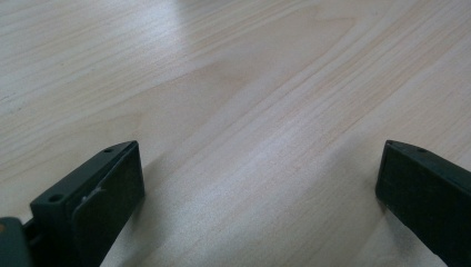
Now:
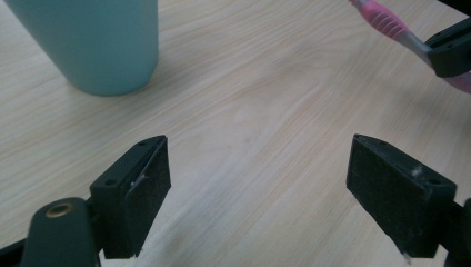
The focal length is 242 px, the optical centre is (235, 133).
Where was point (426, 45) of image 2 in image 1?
moved
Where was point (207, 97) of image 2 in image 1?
out of view
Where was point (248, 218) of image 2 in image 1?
[385, 86]
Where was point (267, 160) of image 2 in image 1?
[402, 33]
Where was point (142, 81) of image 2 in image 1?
out of view
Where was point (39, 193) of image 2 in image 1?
[155, 46]
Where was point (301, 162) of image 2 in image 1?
[450, 38]
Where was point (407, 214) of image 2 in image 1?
on the gripper
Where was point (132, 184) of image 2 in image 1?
on the gripper
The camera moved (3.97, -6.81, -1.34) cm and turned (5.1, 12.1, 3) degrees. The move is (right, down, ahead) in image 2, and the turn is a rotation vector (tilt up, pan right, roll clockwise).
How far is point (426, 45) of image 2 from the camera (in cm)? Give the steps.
Match in image 1: it moved, so can't triangulate
Estimated depth ≈ 16.8 cm
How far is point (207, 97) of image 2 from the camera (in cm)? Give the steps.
Match in image 1: out of view, so can't triangulate
Estimated depth ≈ 19.6 cm
